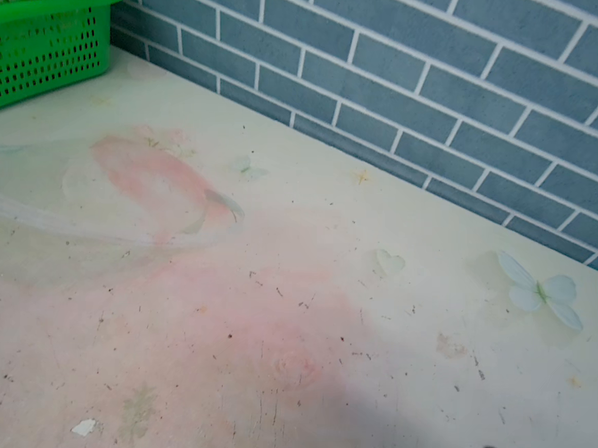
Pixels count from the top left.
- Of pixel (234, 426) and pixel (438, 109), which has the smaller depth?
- pixel (234, 426)
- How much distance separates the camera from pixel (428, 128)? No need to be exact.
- approximately 18in
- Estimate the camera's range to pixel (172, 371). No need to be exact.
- approximately 10in
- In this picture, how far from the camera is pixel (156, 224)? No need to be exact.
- approximately 14in
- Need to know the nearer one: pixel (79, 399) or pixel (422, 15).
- pixel (79, 399)
